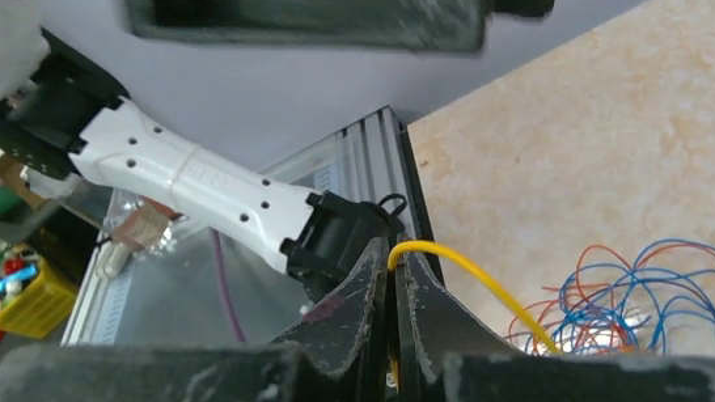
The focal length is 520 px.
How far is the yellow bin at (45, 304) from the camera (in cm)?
234.0
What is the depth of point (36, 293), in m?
2.184
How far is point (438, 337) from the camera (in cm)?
7.9
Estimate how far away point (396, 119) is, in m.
0.737
